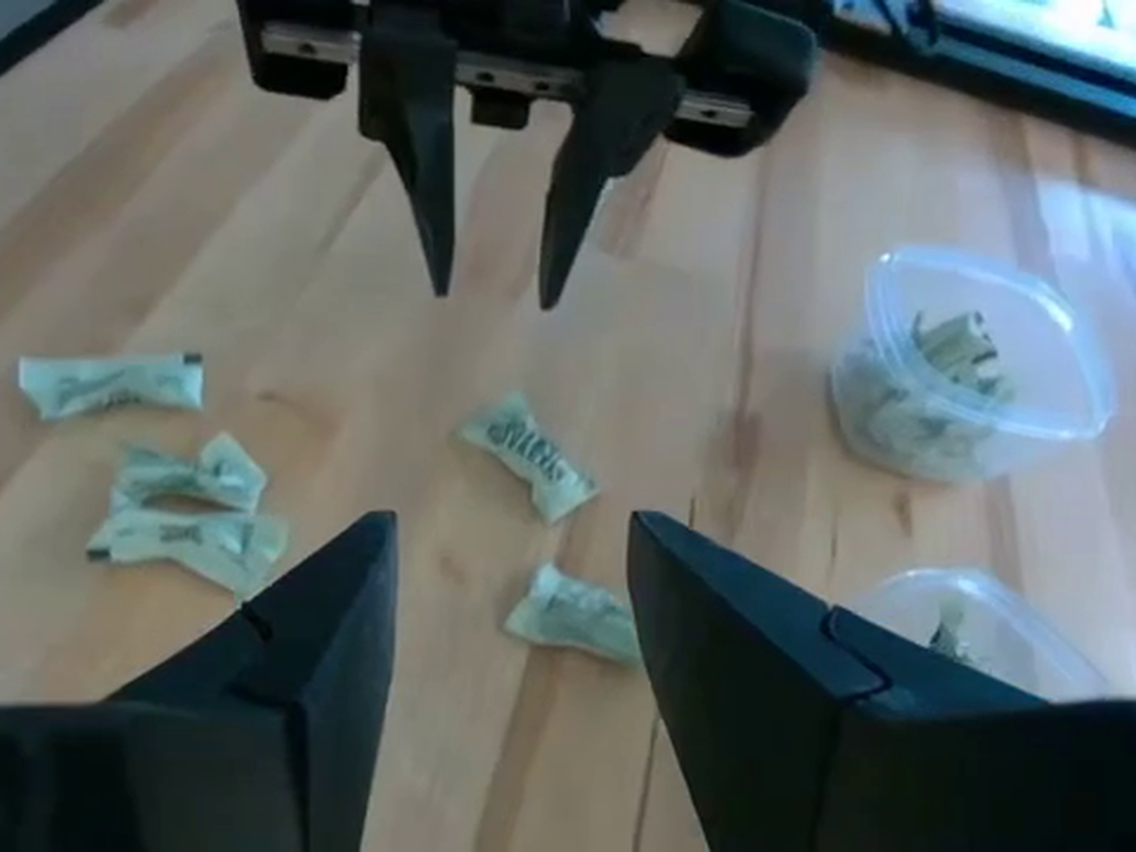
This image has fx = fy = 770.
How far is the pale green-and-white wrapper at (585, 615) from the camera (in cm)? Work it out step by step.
True size ≈ 2.1 cm
Endpoints: (570, 648), (599, 588)
Apparent size = sqrt((599 - 570)^2 + (648 - 588)^2) = 67 px
Distance = focal length * true size / apparent size = 770 * 2.1 / 67 = 24.1 cm
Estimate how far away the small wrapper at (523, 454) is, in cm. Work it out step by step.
True size ≈ 5.1 cm
Endpoints: (486, 409), (571, 511)
Apparent size = sqrt((571 - 486)^2 + (511 - 409)^2) = 133 px
Distance = focal length * true size / apparent size = 770 * 5.1 / 133 = 29.5 cm
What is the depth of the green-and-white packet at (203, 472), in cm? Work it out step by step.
True size ≈ 4.6 cm
Endpoints: (119, 471), (266, 473)
Apparent size = sqrt((266 - 119)^2 + (473 - 471)^2) = 147 px
Distance = focal length * true size / apparent size = 770 * 4.6 / 147 = 24.1 cm
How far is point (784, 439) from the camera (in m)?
0.314
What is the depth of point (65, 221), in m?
0.320
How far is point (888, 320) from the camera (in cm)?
28.7
